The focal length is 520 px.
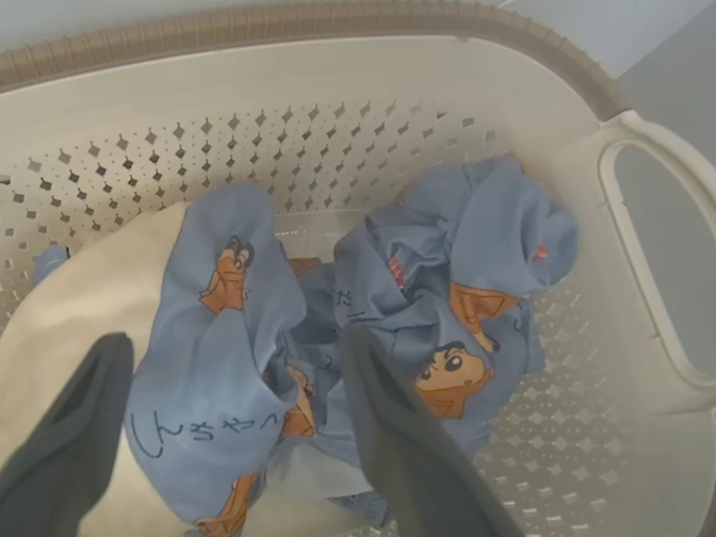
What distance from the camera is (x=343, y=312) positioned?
0.266 m

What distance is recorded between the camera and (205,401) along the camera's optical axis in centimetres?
17.4

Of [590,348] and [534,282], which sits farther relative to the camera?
[590,348]

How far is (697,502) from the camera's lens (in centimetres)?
20.6

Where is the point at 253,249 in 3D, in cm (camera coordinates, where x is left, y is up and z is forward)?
(4.5, 0.8, 22.3)

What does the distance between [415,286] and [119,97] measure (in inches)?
5.69

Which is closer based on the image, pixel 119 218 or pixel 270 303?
pixel 270 303

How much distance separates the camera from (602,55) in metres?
0.315

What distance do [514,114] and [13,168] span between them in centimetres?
20.6

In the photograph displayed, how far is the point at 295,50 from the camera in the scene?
0.199 m

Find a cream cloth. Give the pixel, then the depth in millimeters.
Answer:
(81, 305), 205 millimeters

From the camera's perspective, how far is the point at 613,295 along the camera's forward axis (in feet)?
0.798

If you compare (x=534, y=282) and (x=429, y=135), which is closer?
(x=534, y=282)

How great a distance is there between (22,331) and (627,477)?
252mm

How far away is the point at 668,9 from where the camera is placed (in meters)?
0.282

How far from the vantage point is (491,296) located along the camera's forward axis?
0.217 meters

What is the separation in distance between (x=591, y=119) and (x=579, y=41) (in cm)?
8.4

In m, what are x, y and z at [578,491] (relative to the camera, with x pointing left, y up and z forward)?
(-0.090, -0.094, 0.245)
